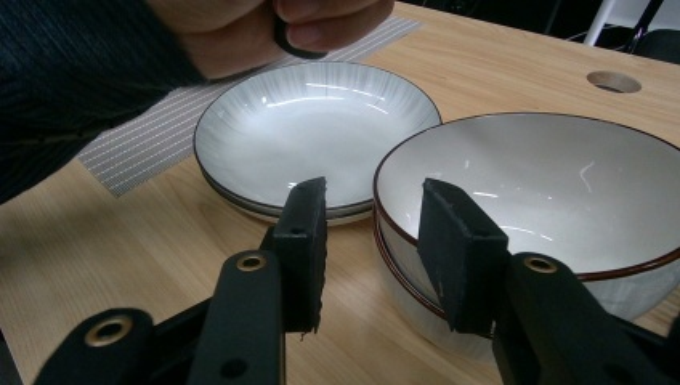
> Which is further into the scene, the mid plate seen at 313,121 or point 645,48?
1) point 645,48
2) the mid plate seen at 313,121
1) point 645,48
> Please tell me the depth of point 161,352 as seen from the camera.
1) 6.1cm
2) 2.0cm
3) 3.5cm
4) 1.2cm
1) 6.1cm
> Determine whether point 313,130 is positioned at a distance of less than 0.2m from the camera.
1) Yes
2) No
2) No
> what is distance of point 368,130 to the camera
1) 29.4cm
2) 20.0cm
1) 29.4cm
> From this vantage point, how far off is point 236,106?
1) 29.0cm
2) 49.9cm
1) 29.0cm
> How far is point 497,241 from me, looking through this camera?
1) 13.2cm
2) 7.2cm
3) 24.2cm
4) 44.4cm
2) 7.2cm
